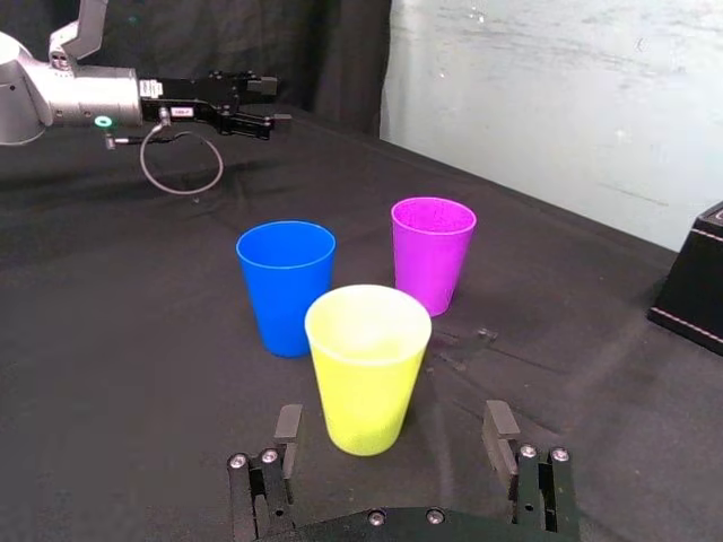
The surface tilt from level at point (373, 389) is 81°.
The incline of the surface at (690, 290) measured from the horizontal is 89°.
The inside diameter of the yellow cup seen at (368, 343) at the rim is 6 centimeters.
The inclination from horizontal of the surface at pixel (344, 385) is 82°.
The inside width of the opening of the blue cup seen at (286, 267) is 6 centimeters.
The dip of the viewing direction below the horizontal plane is 33°.
